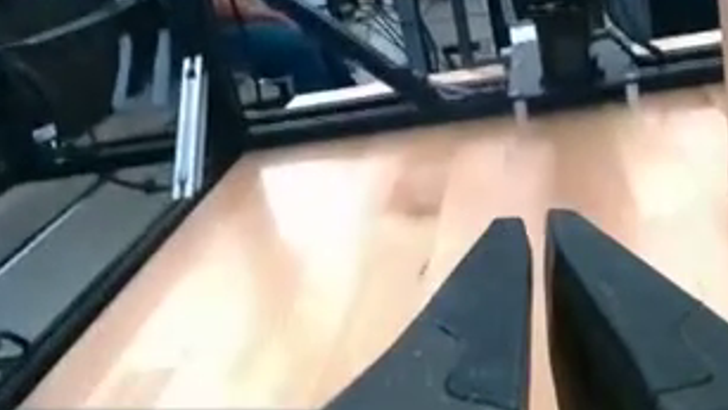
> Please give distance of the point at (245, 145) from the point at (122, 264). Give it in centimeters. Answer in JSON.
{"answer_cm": 23.9}
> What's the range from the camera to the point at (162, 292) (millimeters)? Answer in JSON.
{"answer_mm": 559}
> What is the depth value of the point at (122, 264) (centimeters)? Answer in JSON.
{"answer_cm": 61.1}
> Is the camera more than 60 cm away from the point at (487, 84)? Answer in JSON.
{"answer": true}
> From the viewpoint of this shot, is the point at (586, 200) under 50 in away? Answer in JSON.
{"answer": true}
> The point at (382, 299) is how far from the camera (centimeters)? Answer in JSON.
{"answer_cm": 48.2}
